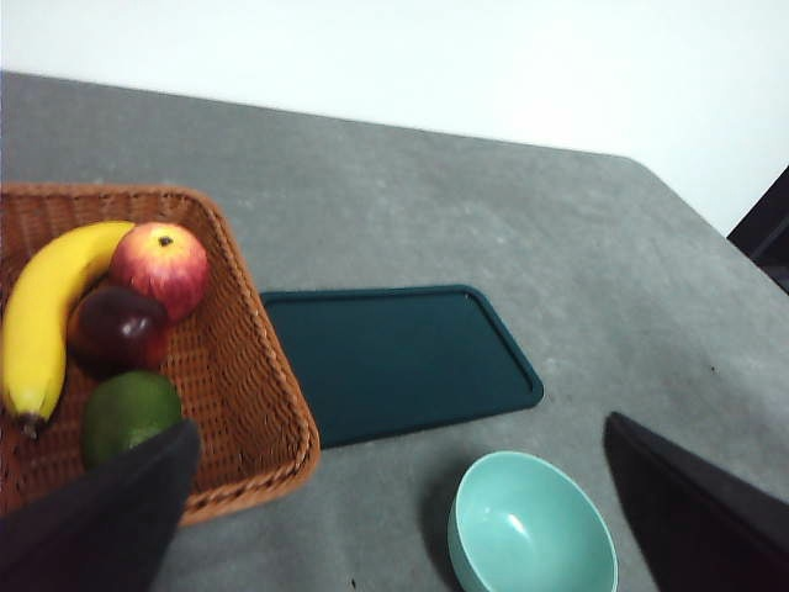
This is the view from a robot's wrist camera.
**Forward gap along the gripper's axis between gripper tips and the yellow fruit seen at [53, 280] (cm)? Answer in JSON.**
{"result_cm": 26.1}

**For the basket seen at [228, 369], what's the left/right correction for the gripper (cm)? Answer in JSON. Positive means left.**
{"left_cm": 13.2}

**left or right of the jaws: the yellow fruit seen at [53, 280]
Answer in JSON.**
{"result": "left"}

**What forward distance along the gripper's pointing direction separates the fingertips from the red-orange apple seen at [160, 259] (cm)? Answer in JSON.**
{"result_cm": 28.3}

**am i left of the red-orange apple seen at [160, 259]
Answer in JSON.**
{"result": false}

